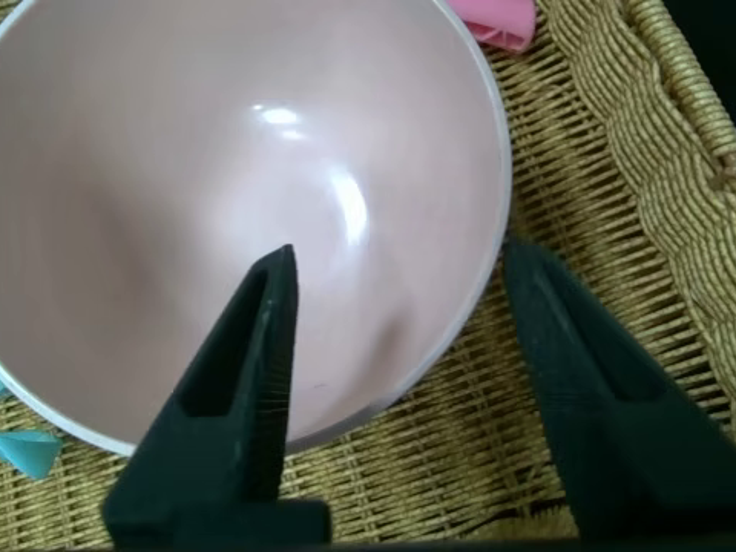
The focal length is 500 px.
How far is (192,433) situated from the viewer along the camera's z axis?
7.3cm

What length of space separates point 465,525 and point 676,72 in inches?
7.21

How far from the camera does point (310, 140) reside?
0.688ft

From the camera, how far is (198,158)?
0.208 m

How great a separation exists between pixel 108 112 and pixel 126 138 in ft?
0.037

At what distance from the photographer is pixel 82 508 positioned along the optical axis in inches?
9.10

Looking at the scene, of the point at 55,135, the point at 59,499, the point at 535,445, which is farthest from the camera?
the point at 59,499

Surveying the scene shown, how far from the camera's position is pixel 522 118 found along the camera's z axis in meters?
0.225

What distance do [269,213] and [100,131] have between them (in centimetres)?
7.1

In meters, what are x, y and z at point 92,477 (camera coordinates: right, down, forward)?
(-0.132, 0.096, 0.233)

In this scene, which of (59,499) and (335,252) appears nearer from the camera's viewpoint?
(335,252)

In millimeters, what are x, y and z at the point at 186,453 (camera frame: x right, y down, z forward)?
(-26, 25, 70)

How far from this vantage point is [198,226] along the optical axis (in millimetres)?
211

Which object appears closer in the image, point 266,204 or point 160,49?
point 160,49

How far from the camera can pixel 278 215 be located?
0.214 meters

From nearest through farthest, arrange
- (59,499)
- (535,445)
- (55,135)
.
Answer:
(55,135) < (535,445) < (59,499)

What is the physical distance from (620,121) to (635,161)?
0.056ft

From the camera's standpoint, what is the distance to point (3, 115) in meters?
0.154

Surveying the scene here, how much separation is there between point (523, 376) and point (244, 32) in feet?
0.576

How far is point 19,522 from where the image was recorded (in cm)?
23.5

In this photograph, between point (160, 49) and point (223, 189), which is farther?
point (223, 189)

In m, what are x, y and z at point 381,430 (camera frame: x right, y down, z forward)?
(0.006, 0.067, 0.215)

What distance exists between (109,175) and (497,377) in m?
0.176
